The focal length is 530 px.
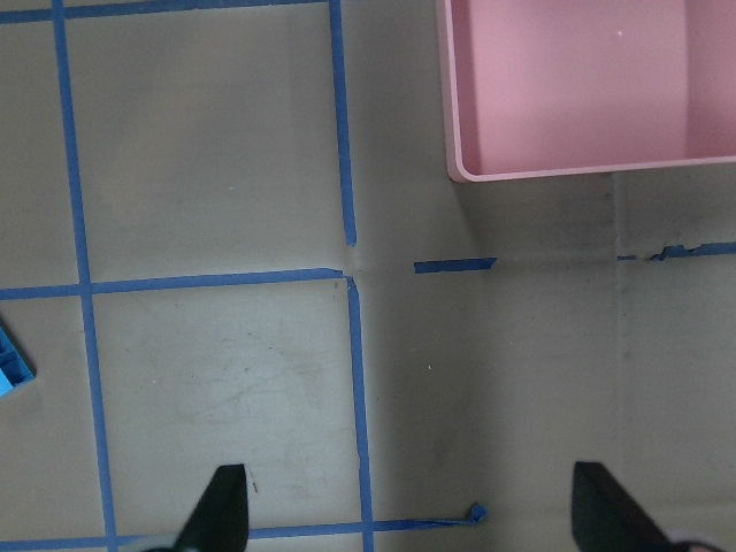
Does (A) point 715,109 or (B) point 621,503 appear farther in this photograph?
(A) point 715,109

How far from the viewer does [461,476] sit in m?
0.493

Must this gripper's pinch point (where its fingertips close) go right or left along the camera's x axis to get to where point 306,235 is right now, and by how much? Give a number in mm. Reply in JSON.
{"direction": "left", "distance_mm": 70}

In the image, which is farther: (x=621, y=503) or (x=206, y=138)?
(x=206, y=138)

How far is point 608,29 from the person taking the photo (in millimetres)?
458

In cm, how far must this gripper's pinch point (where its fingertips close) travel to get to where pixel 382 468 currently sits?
35.3

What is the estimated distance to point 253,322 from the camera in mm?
482

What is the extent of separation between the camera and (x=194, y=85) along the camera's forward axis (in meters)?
0.466

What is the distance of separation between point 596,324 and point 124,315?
1.397 feet

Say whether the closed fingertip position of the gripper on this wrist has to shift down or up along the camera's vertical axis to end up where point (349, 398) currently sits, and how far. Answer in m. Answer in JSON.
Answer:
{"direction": "down", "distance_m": 0.053}

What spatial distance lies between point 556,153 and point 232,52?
0.295 m

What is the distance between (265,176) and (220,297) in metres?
0.116

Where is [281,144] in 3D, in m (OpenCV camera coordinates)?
(-0.079, -0.118, 0.470)

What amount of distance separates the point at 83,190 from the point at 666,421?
1.859 ft

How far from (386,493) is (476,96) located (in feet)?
1.207

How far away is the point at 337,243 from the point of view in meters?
0.477

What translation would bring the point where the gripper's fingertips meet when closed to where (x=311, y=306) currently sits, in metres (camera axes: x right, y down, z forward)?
(-0.067, -0.032, 0.321)

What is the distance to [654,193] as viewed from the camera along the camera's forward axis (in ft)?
1.548

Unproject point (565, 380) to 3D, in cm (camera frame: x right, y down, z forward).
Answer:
(17.7, 9.3, 48.5)

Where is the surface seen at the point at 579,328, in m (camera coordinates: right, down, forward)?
(0.188, 0.045, 0.481)

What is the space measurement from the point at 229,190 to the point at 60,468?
30.3cm

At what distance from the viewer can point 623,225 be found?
474 mm

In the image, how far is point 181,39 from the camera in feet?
1.518

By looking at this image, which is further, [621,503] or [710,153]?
[710,153]

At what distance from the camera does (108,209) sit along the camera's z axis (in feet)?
1.558
